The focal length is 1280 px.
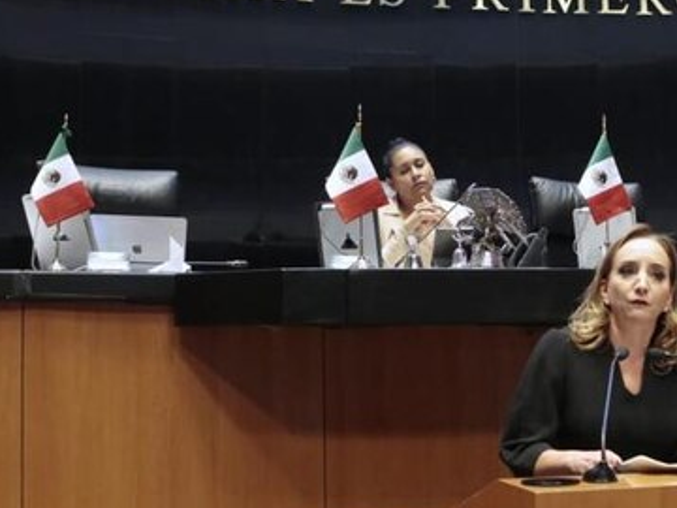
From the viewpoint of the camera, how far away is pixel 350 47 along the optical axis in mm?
6991

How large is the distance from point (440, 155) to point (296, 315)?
13.5 ft

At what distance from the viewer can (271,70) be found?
22.5 feet

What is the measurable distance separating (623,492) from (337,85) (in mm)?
4994

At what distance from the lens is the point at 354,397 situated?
3.39 meters

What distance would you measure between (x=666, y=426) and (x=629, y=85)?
15.2 feet

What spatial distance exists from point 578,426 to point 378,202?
116cm

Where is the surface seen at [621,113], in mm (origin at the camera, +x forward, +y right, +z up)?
(7103, 1588, 789)

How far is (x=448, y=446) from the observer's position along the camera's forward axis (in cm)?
342

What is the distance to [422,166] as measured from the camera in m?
4.72

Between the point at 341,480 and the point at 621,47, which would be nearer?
the point at 341,480

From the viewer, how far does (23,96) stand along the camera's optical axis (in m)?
6.46

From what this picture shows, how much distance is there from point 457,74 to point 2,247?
8.45ft

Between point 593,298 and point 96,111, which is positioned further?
point 96,111

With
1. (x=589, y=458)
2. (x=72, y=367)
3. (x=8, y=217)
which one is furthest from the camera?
(x=8, y=217)

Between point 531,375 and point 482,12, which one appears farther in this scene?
point 482,12

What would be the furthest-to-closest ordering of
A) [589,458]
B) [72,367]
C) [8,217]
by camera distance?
[8,217], [72,367], [589,458]

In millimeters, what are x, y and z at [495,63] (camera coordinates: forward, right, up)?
(7124, 876, 1064)

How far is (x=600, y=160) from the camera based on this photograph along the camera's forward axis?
4.24 metres

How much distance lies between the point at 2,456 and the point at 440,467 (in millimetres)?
1112

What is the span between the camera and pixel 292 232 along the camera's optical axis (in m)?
6.78

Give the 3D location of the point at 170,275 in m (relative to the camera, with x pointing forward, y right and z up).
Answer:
(3.30, -0.42, -0.06)

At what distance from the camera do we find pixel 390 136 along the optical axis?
6983 mm
